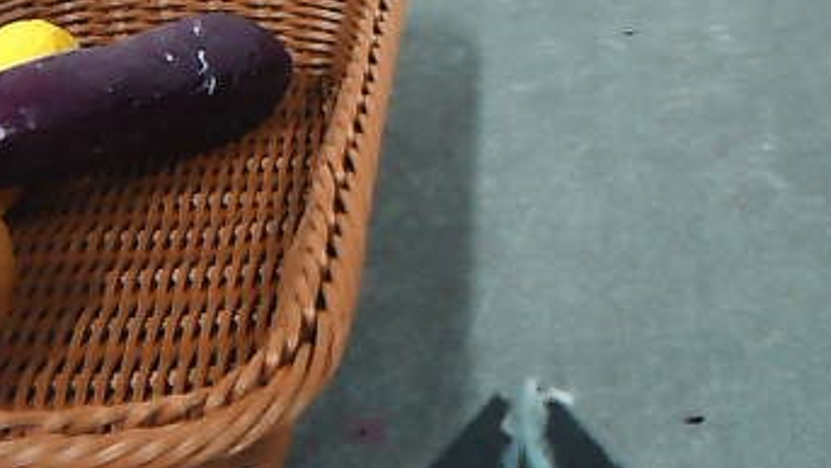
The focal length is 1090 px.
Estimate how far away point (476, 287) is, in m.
0.347
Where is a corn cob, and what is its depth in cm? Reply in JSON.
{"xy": [3, 59], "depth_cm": 36.9}
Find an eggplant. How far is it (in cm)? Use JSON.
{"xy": [83, 105], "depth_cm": 33.8}
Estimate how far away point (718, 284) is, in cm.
34.3
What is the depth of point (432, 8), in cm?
53.2
